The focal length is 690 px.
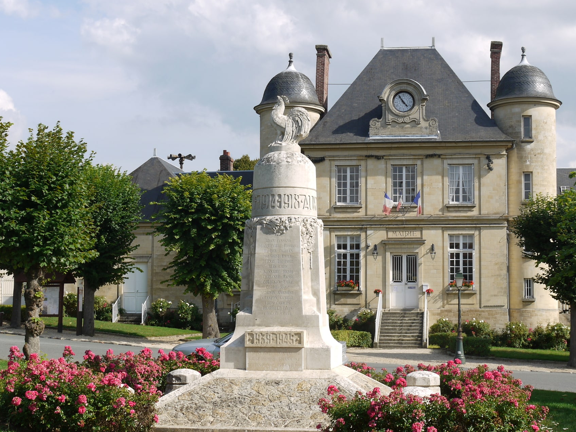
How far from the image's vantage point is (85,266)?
29.6 meters

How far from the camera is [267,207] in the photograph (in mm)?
12151

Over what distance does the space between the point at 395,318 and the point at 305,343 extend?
1998cm

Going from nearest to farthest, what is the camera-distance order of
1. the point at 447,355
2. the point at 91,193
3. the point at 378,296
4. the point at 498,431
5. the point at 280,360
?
the point at 498,431 < the point at 280,360 < the point at 91,193 < the point at 447,355 < the point at 378,296

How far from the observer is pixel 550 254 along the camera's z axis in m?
19.8

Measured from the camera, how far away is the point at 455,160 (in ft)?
105

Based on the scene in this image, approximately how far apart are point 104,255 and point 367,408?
2310 cm

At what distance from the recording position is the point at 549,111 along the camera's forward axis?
106 feet

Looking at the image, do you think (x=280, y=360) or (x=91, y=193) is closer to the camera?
(x=280, y=360)

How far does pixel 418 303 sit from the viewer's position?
31290 millimetres

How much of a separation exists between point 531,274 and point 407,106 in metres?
9.66

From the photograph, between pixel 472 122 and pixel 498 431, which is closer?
pixel 498 431

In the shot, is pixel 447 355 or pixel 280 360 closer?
pixel 280 360

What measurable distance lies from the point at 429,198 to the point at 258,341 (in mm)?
21743

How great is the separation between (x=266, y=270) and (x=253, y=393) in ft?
7.02

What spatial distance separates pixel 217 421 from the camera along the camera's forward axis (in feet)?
33.5

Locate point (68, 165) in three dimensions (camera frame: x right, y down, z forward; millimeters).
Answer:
(-6259, -1454, 20018)

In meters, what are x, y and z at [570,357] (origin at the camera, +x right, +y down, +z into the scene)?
(10.07, 5.02, 24.37)

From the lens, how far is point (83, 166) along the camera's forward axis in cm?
2215

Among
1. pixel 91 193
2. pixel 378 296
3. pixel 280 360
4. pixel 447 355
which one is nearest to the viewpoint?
pixel 280 360

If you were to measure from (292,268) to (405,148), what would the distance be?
21223mm

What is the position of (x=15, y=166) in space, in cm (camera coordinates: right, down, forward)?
(-783, -142, 2015)

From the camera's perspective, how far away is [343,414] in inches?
342
